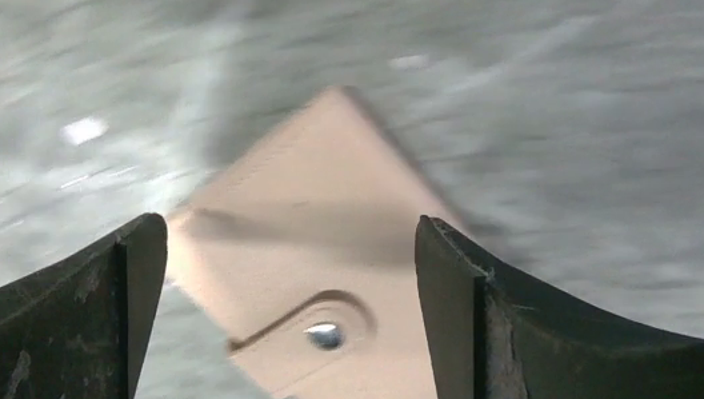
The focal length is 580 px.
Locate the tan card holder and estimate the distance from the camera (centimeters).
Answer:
(324, 295), 18.2 centimeters

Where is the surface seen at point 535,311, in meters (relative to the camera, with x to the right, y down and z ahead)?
(0.025, 0.015, 0.084)

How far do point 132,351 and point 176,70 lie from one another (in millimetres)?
78

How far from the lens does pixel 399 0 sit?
0.489 feet

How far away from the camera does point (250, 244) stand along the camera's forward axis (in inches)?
7.02

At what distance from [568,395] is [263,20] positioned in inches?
4.77

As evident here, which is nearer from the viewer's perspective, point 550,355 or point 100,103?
point 550,355

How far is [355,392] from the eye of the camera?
19.7 cm

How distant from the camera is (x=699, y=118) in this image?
0.160m

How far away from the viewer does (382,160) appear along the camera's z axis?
0.166 meters

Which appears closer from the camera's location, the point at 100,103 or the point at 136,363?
the point at 136,363

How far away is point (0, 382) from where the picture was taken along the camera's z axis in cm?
7.0

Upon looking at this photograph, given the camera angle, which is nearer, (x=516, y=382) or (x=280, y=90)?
(x=516, y=382)

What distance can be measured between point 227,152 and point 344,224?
0.041 metres

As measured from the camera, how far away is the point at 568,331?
72 millimetres

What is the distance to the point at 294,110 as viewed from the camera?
16.2 cm

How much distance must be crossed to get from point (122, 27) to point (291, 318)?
0.101 meters

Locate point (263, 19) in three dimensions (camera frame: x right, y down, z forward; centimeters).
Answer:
(-2.4, -4.9, 15.2)
